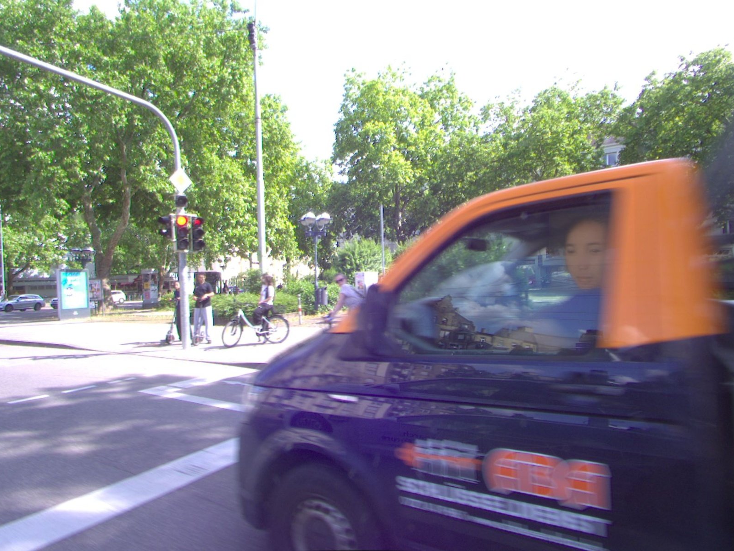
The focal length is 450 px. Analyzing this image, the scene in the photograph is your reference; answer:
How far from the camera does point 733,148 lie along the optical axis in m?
1.61

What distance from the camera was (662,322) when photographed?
1.46 m

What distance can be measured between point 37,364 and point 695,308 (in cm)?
1147

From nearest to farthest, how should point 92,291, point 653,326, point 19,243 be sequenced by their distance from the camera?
1. point 653,326
2. point 92,291
3. point 19,243

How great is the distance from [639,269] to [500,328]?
805mm

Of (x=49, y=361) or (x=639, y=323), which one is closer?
(x=639, y=323)

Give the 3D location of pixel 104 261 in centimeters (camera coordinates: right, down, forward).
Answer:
(-1681, -88, 2837)

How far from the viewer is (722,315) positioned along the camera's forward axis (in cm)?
140

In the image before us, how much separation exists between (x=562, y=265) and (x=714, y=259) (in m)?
0.53

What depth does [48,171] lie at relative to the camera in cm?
1874

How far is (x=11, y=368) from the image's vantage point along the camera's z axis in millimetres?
9030

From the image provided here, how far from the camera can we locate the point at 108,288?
28.2 meters

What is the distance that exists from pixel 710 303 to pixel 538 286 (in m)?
0.50

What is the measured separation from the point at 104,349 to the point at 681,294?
1283cm

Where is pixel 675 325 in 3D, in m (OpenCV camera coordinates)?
(0.95, 0.15, 1.41)

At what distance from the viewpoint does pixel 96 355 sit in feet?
34.5

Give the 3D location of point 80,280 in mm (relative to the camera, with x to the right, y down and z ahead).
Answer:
(-14231, 268, 22019)

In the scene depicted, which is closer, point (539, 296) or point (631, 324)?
point (631, 324)

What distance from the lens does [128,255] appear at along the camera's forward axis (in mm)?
65924

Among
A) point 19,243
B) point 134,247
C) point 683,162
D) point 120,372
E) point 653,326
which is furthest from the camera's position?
point 134,247

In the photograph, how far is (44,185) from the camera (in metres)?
19.5

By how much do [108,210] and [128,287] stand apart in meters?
46.0

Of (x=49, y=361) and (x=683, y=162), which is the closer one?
(x=683, y=162)
